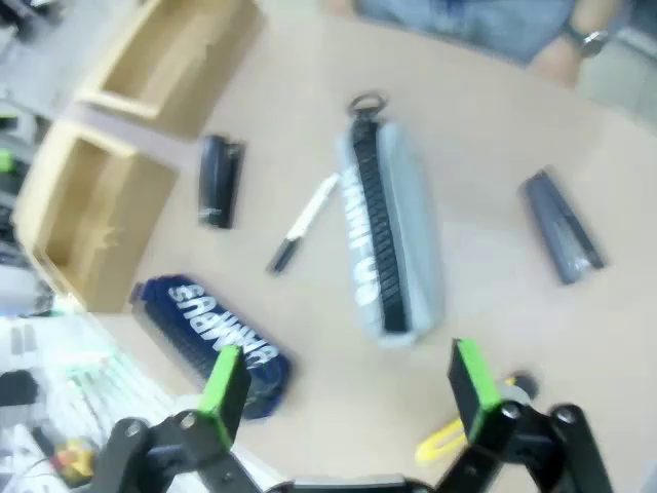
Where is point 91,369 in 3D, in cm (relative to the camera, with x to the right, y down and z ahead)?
(-53.1, 25.9, 67.8)

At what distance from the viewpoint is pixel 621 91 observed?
104.1 cm

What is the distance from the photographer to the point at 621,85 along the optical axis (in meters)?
1.045

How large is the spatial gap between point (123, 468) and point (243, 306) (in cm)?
37.8

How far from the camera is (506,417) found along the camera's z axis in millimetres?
88

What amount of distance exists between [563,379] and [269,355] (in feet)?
1.052

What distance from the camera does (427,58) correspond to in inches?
16.43

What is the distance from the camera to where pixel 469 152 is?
1.263 ft

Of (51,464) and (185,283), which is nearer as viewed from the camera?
(185,283)

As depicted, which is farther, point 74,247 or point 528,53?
point 74,247

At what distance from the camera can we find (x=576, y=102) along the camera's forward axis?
0.352 metres

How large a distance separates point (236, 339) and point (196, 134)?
30.5 centimetres

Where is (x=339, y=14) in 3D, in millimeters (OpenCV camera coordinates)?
(15, -355, 469)

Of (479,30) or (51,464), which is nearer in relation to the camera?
(479,30)

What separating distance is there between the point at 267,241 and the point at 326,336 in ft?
0.444

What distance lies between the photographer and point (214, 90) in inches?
19.10

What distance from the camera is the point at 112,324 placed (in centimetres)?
51.7

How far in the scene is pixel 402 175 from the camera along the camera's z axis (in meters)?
0.338

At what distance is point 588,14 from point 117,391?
1062 mm

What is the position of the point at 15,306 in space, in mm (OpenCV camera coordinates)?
(-2117, 358, 1833)

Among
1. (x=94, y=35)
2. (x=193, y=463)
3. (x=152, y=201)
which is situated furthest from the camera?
(x=94, y=35)

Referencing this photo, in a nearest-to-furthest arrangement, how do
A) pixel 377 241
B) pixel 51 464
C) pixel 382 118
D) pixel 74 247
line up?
pixel 377 241 → pixel 382 118 → pixel 74 247 → pixel 51 464

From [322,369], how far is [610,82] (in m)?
1.558
